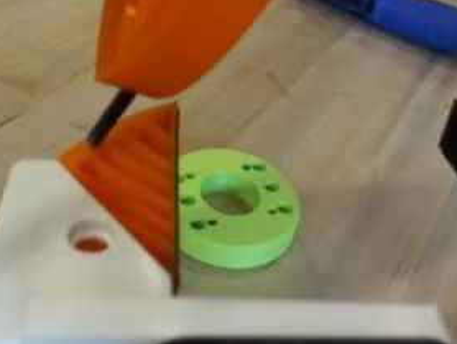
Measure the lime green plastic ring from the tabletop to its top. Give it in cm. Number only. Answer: 2.0
